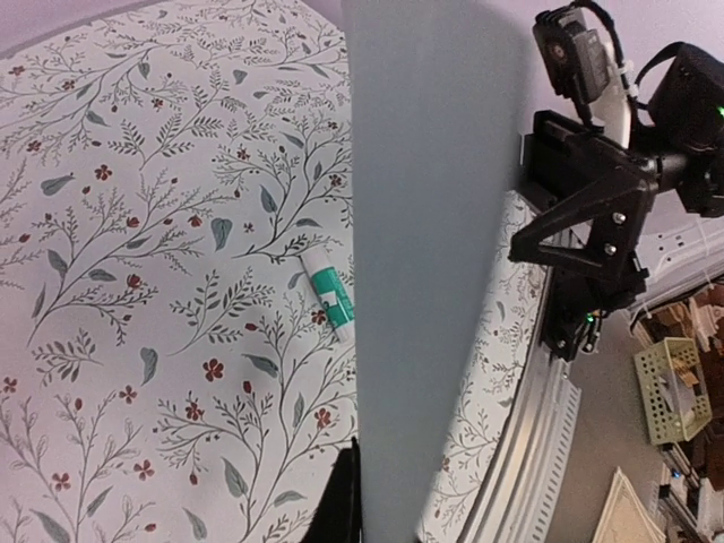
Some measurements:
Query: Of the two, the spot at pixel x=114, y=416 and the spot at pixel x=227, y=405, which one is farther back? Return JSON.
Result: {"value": "spot at pixel x=227, y=405"}
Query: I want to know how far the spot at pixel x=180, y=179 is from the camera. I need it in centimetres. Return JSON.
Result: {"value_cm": 32.4}
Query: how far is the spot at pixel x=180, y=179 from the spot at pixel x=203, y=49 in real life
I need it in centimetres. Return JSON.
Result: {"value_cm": 21.8}
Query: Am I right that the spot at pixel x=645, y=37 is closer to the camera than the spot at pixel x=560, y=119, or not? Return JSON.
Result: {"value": false}
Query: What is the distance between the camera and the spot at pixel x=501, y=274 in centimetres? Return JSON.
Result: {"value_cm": 50.1}
